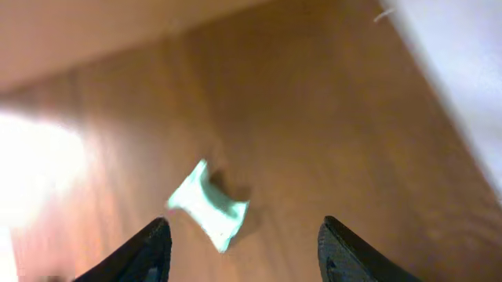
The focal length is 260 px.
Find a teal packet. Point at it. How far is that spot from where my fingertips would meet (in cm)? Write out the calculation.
Where the fingertips would meet: pixel (248, 231), depth ~ 9.5 cm
Teal packet: pixel (208, 205), depth ~ 38.6 cm
Ahead = object depth - fingertip depth = 38.6 - 9.5 = 29.1 cm
Right of the fingertips ~ -6.4 cm
Down from the fingertips ~ 6.3 cm
Straight-line distance = sqrt(ahead**2 + right**2 + down**2) = sqrt(29.1**2 + (-6.4)**2 + 6.3**2) = 30.5 cm
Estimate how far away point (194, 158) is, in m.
0.440
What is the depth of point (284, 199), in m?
0.430
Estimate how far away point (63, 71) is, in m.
0.467
